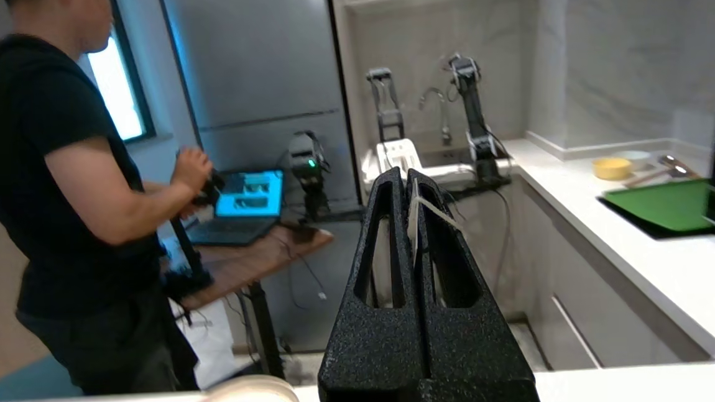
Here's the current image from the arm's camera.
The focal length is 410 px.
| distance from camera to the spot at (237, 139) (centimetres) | 159 |
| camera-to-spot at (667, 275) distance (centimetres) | 78 |
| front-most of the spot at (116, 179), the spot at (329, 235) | spot at (116, 179) |
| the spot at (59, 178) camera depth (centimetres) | 73 |
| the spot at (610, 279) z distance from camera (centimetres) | 98 |
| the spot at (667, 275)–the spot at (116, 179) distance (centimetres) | 109 |
